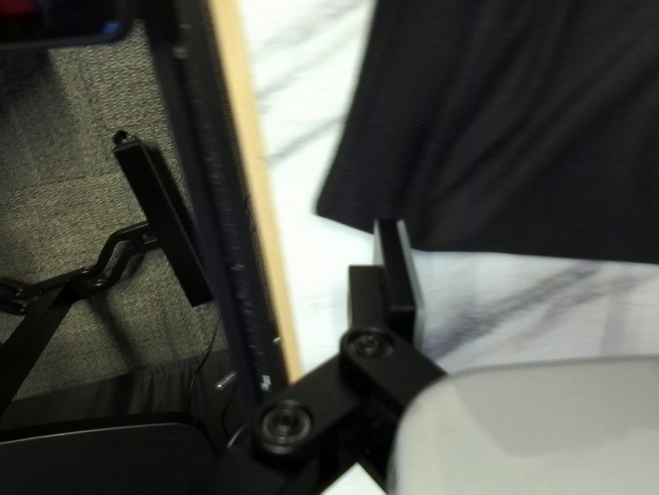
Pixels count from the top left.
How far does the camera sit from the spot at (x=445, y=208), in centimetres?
20.6 cm.
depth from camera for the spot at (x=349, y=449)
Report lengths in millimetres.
103 mm.
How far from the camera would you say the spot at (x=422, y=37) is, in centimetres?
18.0 cm.
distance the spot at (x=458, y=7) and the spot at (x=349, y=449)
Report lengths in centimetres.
14.0 cm.
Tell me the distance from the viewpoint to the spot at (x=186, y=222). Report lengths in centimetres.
111.4 cm.
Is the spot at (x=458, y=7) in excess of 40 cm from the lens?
No.
